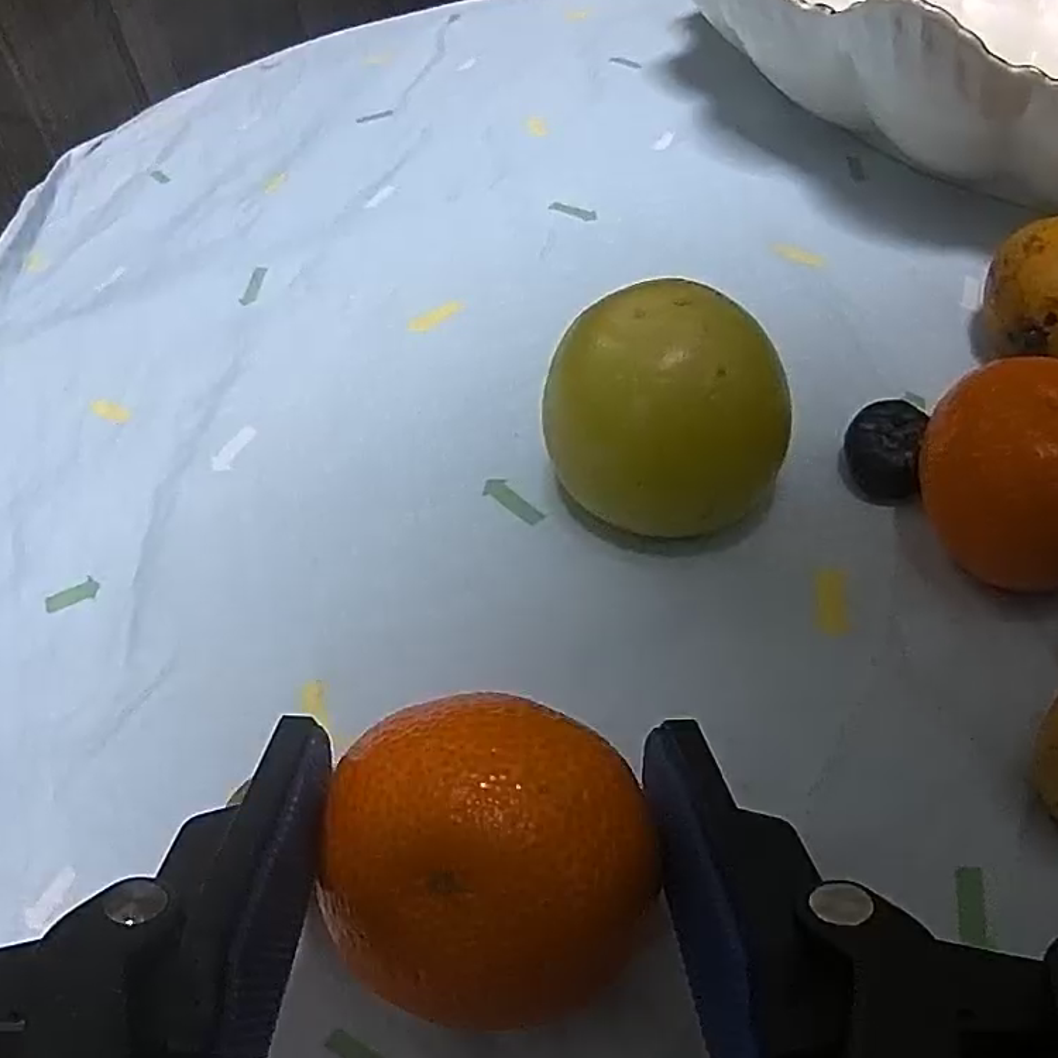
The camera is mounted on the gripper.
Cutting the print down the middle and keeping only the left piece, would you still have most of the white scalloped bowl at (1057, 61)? no
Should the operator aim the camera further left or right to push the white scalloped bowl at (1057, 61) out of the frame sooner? left
